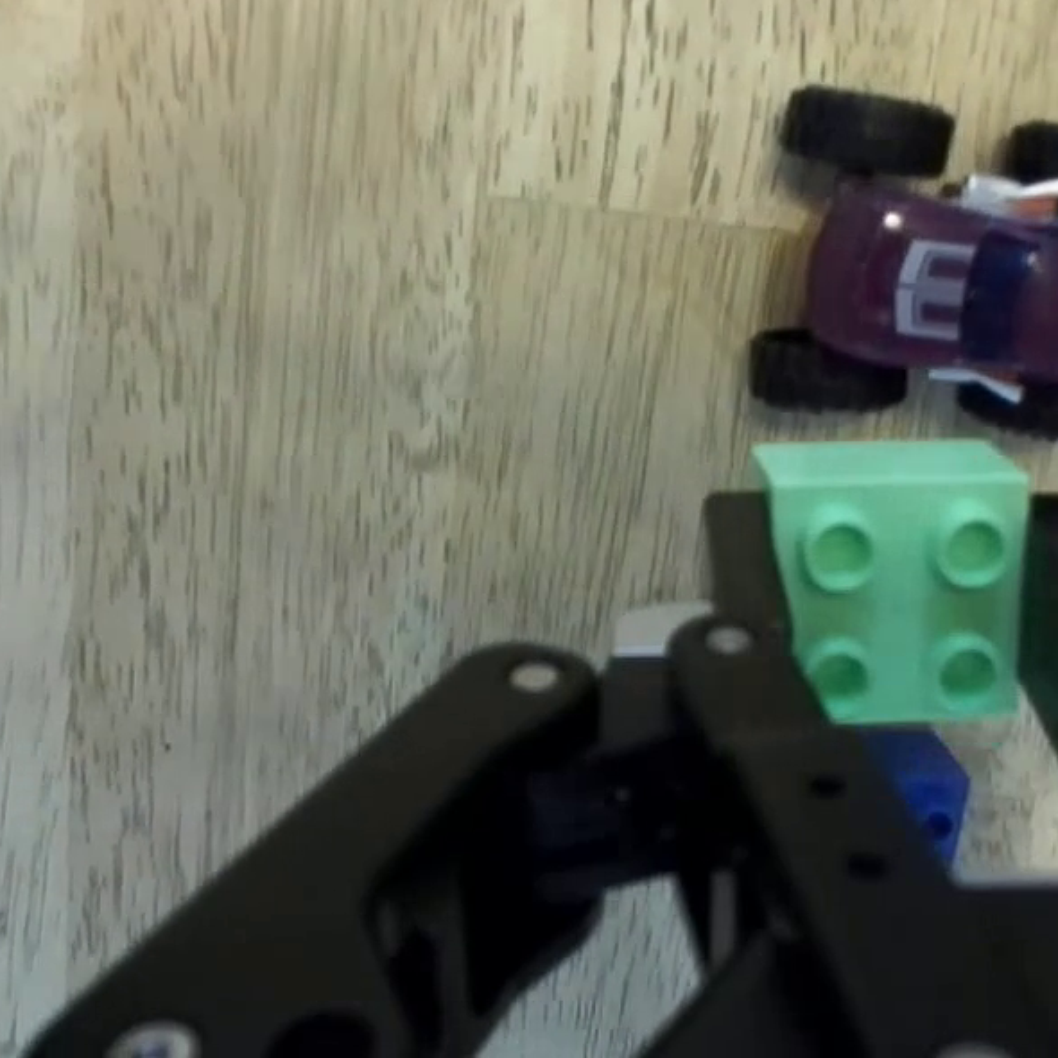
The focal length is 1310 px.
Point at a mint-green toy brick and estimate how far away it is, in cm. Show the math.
Pixel: (899, 517)
Edge pixels: (890, 444), (894, 722)
Apparent span = √((894 - 890)² + (722 - 444)²) = 278 px
Physical span ≈ 3.4 cm
Distance = focal length × physical span / apparent span = 1310 × 3.4 / 278 = 16.0 cm
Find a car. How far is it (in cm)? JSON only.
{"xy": [985, 289], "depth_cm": 19.7}
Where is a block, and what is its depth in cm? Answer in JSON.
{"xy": [938, 786], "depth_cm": 25.0}
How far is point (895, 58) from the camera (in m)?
0.230
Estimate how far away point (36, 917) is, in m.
0.245
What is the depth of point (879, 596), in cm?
15.6
